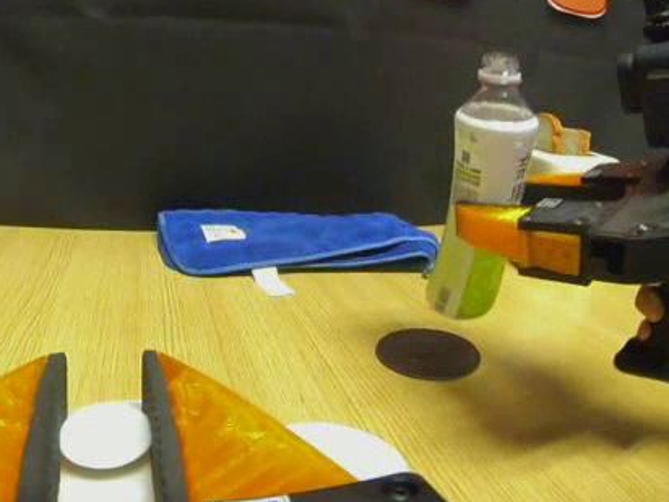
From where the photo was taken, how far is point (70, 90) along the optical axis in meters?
0.57

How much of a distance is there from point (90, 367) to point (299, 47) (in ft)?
1.69

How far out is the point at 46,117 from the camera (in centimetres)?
58.0

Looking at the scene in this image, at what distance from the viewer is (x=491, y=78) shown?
35.3 centimetres

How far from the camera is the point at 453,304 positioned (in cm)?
42.6

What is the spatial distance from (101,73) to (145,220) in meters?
0.24

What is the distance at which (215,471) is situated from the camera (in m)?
0.10

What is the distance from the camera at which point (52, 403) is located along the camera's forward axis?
0.11 m

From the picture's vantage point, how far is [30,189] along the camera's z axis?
2.034 ft

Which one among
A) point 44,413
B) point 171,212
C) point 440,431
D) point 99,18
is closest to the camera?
point 44,413

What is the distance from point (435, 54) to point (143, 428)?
711mm

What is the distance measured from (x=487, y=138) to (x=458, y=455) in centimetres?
23.4

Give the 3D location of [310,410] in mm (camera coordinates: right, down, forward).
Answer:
(-7, 127, 359)

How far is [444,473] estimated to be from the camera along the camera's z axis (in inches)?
11.76

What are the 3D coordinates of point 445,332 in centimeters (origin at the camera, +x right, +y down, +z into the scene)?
(11.3, 9.0, 49.6)

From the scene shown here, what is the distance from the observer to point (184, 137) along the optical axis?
2.139 ft

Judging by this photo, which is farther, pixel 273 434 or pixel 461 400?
pixel 461 400

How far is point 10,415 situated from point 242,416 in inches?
2.18

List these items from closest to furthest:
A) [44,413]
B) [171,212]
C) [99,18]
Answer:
[44,413] < [99,18] < [171,212]

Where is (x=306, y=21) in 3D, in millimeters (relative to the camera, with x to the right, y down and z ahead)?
(-19, -333, 627)

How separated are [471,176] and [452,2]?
0.45m
